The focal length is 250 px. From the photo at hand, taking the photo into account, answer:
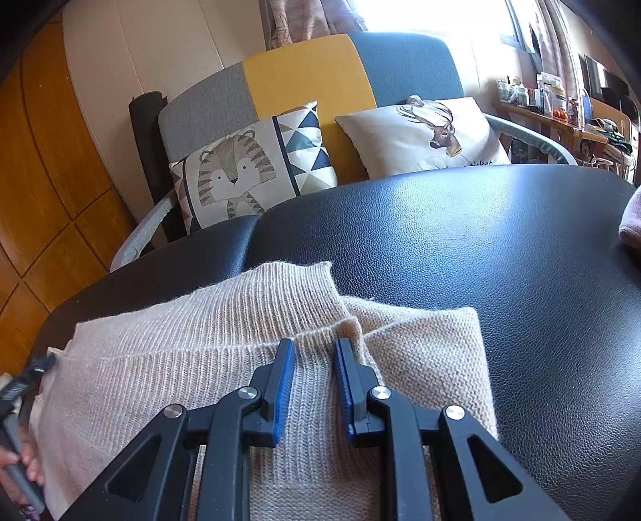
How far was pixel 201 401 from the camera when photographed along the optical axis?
0.346 ft

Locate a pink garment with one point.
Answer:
(630,221)

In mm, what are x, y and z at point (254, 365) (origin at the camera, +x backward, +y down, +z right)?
(-118, 44, -31)

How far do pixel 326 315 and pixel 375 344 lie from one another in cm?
3.2

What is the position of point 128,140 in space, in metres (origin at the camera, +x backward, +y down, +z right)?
(-0.796, -0.671, -0.914)

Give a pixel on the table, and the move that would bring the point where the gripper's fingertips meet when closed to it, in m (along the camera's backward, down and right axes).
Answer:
[480,240], offset (-0.045, -0.069, 0.140)

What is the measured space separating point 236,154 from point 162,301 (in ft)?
1.79

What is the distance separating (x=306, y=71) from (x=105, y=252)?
113.7 cm

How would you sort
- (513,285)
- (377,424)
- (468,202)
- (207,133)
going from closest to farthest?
(377,424), (513,285), (468,202), (207,133)

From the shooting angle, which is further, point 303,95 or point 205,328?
point 303,95

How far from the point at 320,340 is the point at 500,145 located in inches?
33.47

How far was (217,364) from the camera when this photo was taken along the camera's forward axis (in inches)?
4.73

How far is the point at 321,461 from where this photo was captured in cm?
7.6

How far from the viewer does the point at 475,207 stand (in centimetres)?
20.8

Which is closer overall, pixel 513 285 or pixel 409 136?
pixel 513 285

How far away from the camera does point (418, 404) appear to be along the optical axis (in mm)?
86

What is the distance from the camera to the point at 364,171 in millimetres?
705

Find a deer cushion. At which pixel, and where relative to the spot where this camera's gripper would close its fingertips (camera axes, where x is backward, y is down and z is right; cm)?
[424,132], offset (-41.1, -43.4, 29.5)

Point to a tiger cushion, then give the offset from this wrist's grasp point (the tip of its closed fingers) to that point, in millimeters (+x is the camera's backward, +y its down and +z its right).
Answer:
(240, 172), offset (-504, -339, -216)

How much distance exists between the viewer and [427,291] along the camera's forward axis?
0.16m

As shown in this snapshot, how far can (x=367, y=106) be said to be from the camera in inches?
24.73

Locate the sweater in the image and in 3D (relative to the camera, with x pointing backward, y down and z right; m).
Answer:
(180, 344), at (-0.133, 0.041, -0.084)
